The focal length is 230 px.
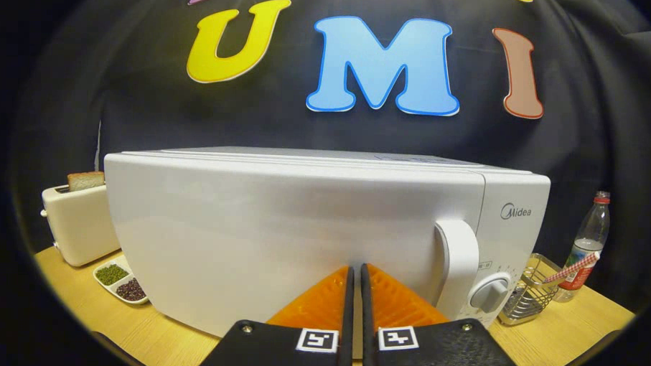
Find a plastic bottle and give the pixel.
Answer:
(586,243)

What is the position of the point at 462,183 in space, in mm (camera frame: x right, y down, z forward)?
(80, 1, 122)

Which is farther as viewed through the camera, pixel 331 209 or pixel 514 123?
pixel 514 123

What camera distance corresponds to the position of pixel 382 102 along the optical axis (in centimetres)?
45.7

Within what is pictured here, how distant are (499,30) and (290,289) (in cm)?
76.9

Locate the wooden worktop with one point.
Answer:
(171, 344)

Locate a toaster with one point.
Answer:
[78,225]

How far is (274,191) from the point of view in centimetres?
12.9

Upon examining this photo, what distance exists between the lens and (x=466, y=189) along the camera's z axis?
0.122 meters

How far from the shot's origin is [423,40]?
41.7cm

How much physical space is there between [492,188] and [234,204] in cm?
15.9

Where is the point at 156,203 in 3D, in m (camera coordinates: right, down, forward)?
(-0.124, 0.018, 0.138)

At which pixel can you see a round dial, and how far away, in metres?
(489,293), 0.131 metres

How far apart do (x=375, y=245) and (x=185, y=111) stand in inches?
24.93

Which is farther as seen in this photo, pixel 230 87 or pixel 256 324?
pixel 230 87

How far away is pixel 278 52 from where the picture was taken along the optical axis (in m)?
0.481

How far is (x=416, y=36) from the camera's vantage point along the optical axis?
419 millimetres

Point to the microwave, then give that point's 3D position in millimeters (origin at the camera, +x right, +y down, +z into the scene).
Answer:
(293, 229), at (-19, 31, 133)

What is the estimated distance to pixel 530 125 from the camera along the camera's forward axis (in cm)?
39.8

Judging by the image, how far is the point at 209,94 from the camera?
20.37 inches

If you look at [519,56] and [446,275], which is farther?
[519,56]

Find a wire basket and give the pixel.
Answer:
(527, 301)

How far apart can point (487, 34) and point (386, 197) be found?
64.2 centimetres
